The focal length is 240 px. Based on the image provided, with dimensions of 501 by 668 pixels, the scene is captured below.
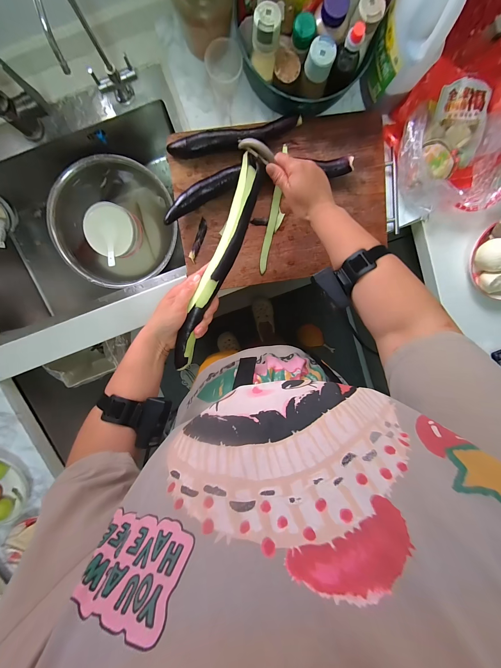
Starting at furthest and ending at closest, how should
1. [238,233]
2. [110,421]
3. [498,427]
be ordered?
[238,233]
[110,421]
[498,427]

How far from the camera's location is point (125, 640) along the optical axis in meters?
0.14

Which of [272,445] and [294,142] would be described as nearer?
[272,445]

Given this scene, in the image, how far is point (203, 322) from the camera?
406 mm

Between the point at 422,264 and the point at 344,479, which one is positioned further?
the point at 422,264

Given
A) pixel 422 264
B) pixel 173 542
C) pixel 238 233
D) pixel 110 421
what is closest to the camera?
pixel 173 542

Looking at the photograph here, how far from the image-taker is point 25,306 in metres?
0.70

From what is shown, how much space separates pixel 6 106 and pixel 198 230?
0.41 metres

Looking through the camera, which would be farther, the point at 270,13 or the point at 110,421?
the point at 270,13

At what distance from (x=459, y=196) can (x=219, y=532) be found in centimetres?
86.3

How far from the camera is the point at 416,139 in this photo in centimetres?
52.9

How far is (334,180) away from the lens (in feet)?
1.92

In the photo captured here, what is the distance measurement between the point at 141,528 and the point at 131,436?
172 mm

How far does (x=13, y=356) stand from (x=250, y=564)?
76.4cm

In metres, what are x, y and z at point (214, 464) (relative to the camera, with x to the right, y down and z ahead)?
(-0.033, 0.119, 0.222)

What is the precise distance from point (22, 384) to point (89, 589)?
785mm

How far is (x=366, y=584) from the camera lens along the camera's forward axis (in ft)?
0.48

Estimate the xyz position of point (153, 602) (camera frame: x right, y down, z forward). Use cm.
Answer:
(-6.0, 16.6, 15.1)

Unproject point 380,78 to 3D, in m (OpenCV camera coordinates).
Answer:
(0.271, -0.532, 0.507)

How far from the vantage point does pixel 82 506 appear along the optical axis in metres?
0.26

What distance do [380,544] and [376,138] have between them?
75.0 cm

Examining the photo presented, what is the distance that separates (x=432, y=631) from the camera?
129mm

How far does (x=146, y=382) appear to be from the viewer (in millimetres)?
375
